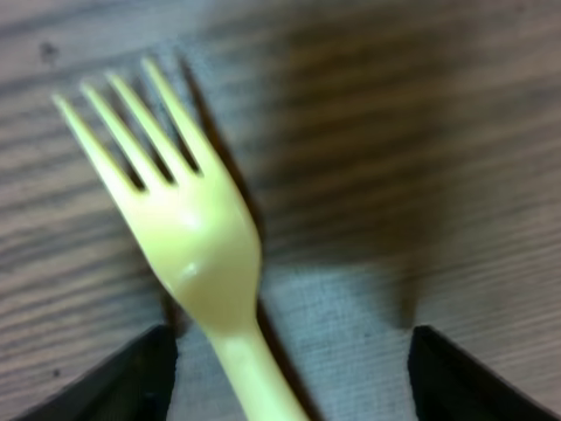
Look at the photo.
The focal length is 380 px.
Q: From where this photo was taken, how far away is the spot at column 331, row 132 in cm? Just the number.
A: 8.0
Q: If you measured straight from the spot at column 373, row 55 to the spot at column 132, row 53 with a ruler, what would you get in cm? Just the number.
A: 4.7
Q: what depth is the spot at column 373, row 55 at
Report lengths in cm. Just the number.
A: 7.4
Q: How far does the spot at column 540, row 125 lie from the point of view of this shot in cm? Just the number.
A: 8.0
Q: Depth reading at the spot at column 132, row 53 in cm? Just the number.
A: 7.3
